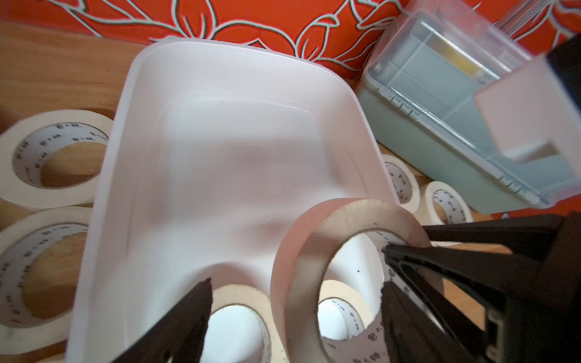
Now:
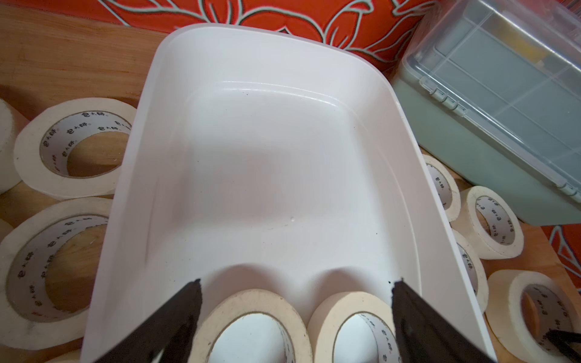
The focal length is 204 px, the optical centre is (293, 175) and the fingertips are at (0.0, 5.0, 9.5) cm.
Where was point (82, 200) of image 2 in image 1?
[58, 209]
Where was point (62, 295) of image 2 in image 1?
[39, 303]
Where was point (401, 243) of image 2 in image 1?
[367, 236]
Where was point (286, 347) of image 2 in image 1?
[263, 335]
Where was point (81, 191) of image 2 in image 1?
[56, 201]
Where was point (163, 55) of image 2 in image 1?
[139, 68]
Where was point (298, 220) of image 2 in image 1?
[273, 218]
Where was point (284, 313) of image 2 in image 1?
[260, 303]
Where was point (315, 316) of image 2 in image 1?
[289, 304]
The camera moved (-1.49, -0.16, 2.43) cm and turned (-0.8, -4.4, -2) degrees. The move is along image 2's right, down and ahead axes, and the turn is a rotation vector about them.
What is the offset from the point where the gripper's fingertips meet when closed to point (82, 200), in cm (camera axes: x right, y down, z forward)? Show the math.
Same point in image 1: (58, 209)
Lens distortion: small
With the camera's turn undone = (58, 209) rotated by (0.8, 4.4, 2) degrees = (91, 196)
Disparity in x = 91 - 82 = 9 px, too small to triangulate
Depth by eye ≈ 19.6 cm
Right of the camera ≈ -20.4 cm
Down from the camera ≈ 2.2 cm
Offset = (right, down, depth) - fingertips = (-20.4, 2.2, 19.6) - (0.0, 5.0, 9.5) = (-20.4, -2.8, 10.1) cm
Between the fingers? no
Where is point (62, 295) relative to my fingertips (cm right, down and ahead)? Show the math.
Same point in image 1: (39, 303)
Lens distortion: small, but non-square pixels can throw off triangulation
Depth by eye ≈ 19.2 cm
Right of the camera ≈ -21.8 cm
Down from the camera ≈ 10.6 cm
Offset = (right, down, depth) - fingertips = (-21.8, 10.6, 19.2) - (0.0, 5.0, 9.5) = (-21.8, 5.6, 9.7) cm
Between the fingers? no
